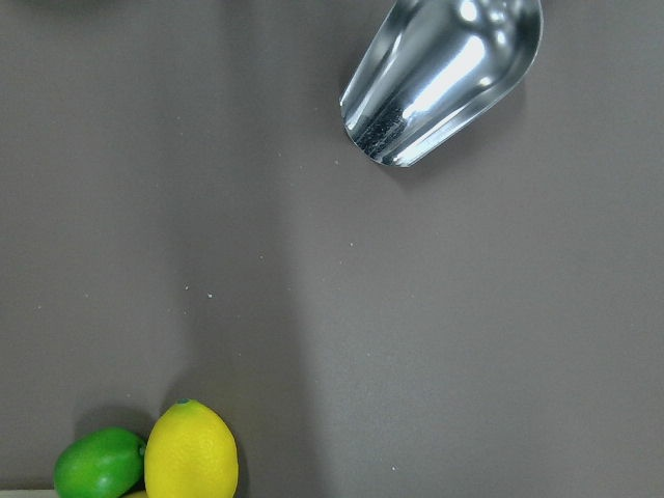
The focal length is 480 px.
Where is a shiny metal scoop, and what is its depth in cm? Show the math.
Position in the image: (441, 59)
Opposite edges: (377, 33), (495, 102)
Apparent size = √((495 − 377)² + (102 − 33)²) = 137 px
Physical size ≈ 9.3 cm
Depth = focal length × physical size ÷ apparent size = 480 × 9.3 ÷ 137 = 32.6 cm
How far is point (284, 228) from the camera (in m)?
0.37
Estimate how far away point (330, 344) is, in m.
0.37
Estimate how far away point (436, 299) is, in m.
0.37
